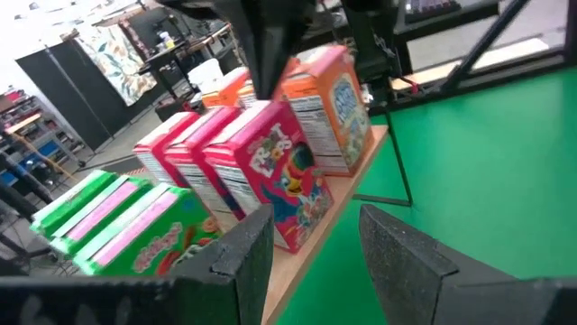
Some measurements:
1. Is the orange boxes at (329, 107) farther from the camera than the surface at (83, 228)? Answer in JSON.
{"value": true}
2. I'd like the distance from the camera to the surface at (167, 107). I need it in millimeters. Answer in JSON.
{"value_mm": 3906}
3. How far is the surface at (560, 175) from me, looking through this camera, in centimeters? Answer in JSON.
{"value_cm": 38.7}
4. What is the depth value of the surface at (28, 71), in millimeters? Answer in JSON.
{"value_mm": 4036}
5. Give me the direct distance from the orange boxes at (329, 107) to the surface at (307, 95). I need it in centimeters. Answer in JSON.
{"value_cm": 2.4}
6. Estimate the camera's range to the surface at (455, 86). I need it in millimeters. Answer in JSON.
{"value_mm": 624}
